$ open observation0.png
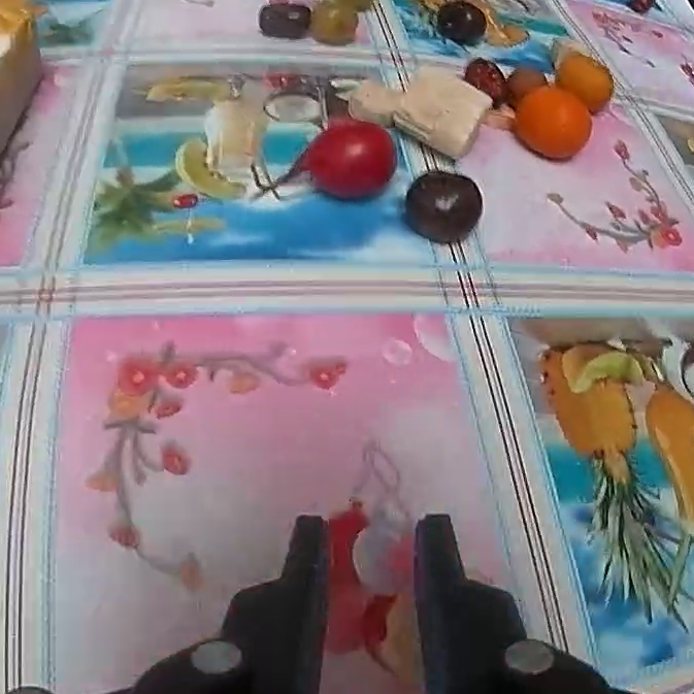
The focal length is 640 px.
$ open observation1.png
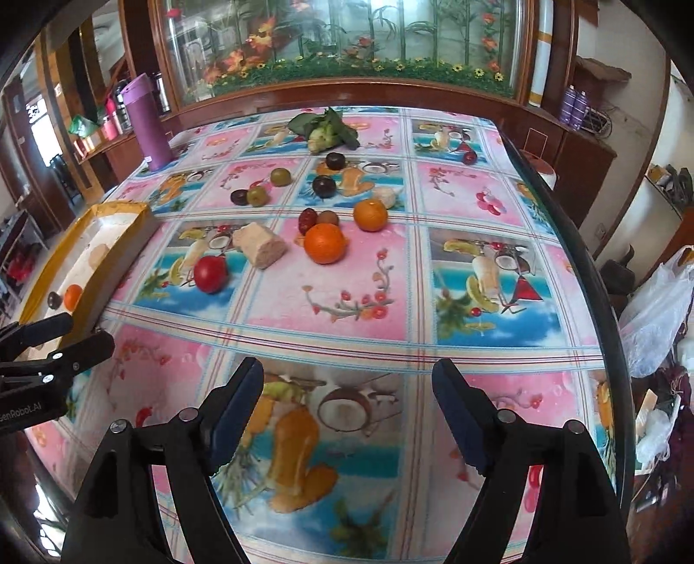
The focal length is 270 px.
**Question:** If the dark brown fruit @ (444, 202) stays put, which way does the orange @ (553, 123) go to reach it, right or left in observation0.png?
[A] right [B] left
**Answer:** B

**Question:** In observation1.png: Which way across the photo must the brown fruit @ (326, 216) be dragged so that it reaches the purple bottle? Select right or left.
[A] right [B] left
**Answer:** B

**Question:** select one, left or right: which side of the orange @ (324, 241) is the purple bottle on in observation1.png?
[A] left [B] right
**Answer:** A

